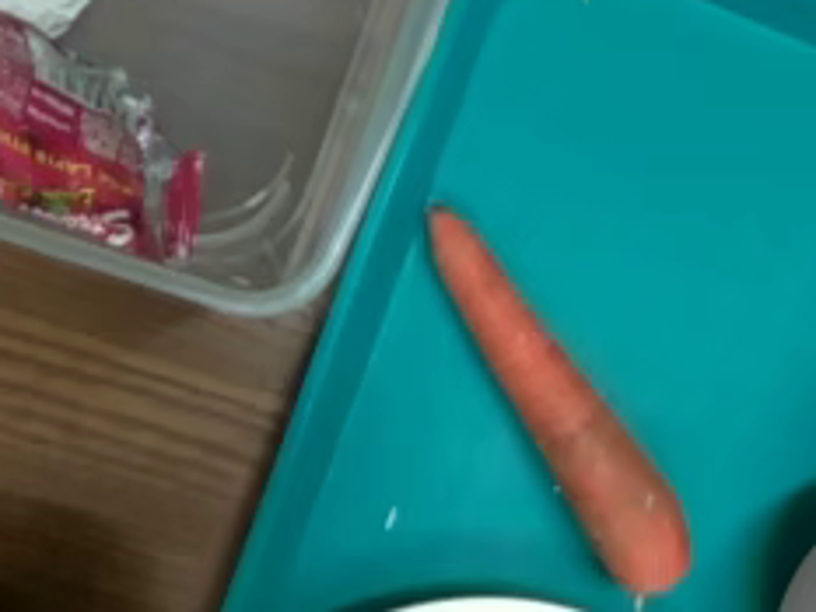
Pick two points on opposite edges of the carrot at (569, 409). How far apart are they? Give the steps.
Real size ≈ 12.5 cm
Edges: (458, 219), (671, 585)
Size in pixels = √((671 − 458)² + (585 − 219)²) = 423 px
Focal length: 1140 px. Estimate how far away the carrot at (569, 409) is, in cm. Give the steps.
Distance = focal length × real size ÷ size in pixels = 1140 × 12.5 ÷ 423 = 33.7 cm
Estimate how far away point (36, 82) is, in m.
0.283
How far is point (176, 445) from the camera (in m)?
0.341
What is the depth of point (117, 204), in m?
0.303
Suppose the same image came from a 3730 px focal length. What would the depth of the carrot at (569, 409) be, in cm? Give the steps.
Distance = focal length × real size ÷ size in pixels = 3730 × 12.5 ÷ 423 = 110.2 cm
